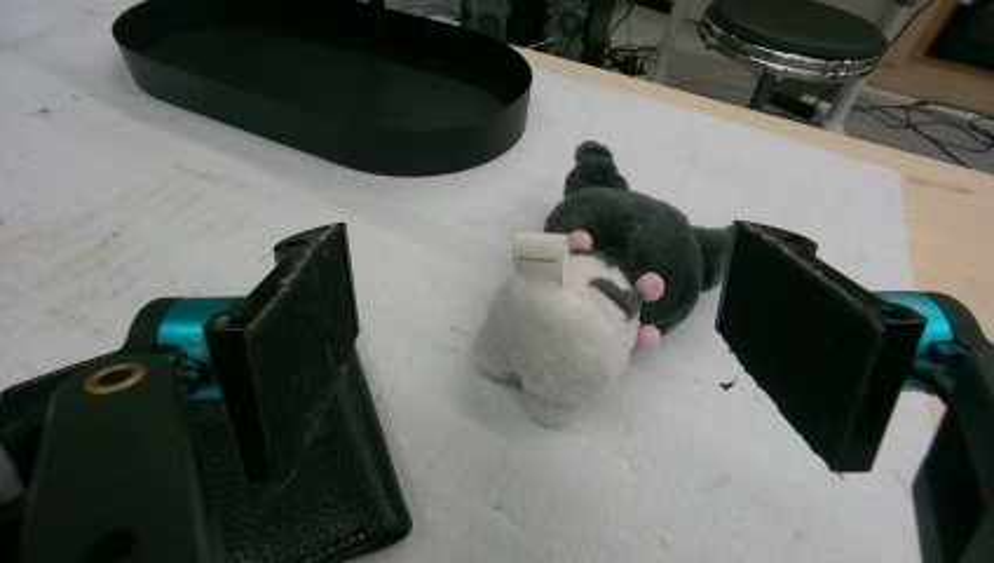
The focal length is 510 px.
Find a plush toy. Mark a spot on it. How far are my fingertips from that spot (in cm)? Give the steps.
Where the fingertips would meet: pixel (536, 310), depth ≈ 11.2 cm
Plush toy: pixel (561, 334), depth ≈ 15.9 cm
Ahead = object depth − fingertip depth = 15.9 − 11.2 = 4.7 cm
Right of the fingertips ≈ 1.2 cm
Down from the fingertips ≈ 1.0 cm
Straight-line distance = √(ahead² + right² + down²) = √(4.7² + 1.2² + 1.0²) = 5.0 cm
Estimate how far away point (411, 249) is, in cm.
24.9
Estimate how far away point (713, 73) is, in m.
1.859
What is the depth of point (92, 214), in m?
0.250
